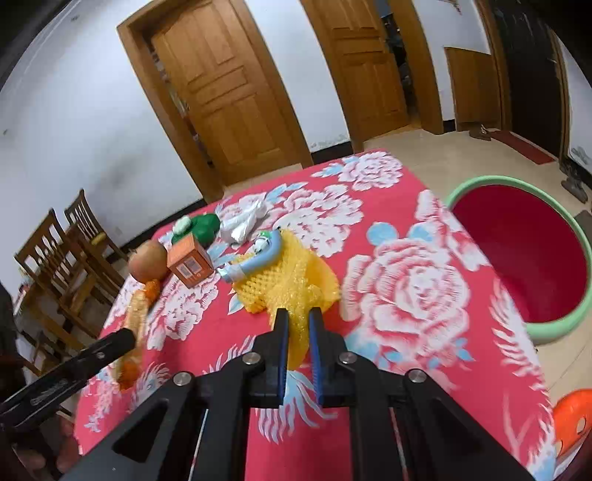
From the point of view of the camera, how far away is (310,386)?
5.68 inches

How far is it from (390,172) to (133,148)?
2.048 m

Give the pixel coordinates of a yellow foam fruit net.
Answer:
(296, 292)

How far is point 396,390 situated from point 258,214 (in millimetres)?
283

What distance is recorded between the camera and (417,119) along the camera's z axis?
1924 mm

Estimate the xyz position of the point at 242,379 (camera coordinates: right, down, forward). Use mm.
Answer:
(-18, 41, 68)

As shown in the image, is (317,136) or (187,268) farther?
(317,136)

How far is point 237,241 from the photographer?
29.0 centimetres

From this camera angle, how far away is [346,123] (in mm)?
1565

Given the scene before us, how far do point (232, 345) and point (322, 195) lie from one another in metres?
0.234

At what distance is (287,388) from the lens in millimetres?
148

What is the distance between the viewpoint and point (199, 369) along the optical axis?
181 mm

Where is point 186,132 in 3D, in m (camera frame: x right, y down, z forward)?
(-0.945, -1.069, 1.564)

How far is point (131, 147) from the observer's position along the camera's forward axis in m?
1.385

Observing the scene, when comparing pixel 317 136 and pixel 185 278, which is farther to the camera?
pixel 317 136

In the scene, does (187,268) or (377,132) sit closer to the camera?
(187,268)

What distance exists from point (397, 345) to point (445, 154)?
180.1cm

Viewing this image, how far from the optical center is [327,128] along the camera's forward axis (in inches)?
62.49
